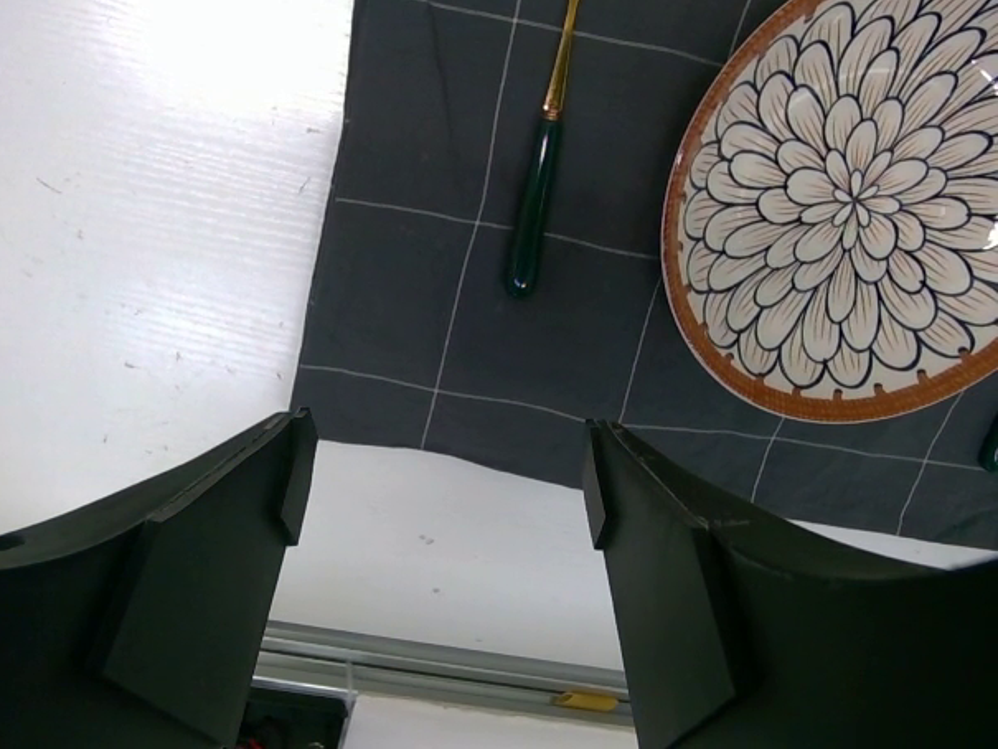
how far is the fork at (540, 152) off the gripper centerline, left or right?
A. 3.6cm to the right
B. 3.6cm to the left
A.
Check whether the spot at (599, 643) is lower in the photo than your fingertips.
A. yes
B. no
A.
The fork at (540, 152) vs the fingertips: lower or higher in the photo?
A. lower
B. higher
B.
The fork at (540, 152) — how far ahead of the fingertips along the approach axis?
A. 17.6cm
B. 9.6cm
A.
